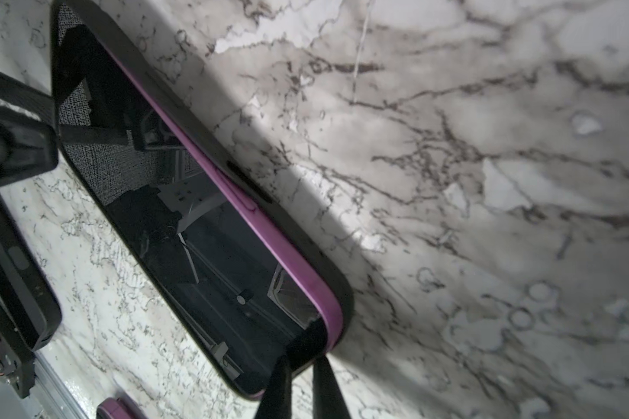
Determine the axial distance between the fingertips and the black phone case near <299, 243>.
Answer: 1.4 centimeters.
In the image from the wrist camera, what shift lines the gripper up on the black phone case near <299, 243>?
[a] left 0.0 centimeters; down 3.7 centimeters
[b] left 0.0 centimeters; up 3.7 centimeters
Answer: b
